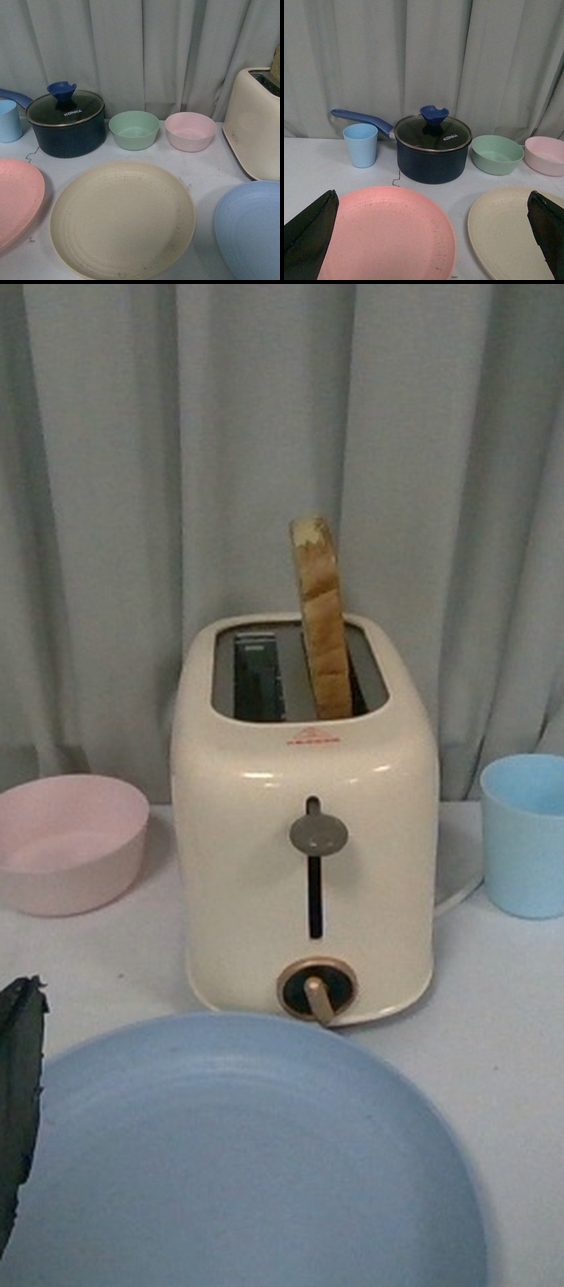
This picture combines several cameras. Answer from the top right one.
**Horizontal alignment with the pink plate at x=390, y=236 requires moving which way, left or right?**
left

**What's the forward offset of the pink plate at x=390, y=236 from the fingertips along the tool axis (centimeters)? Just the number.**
17.5

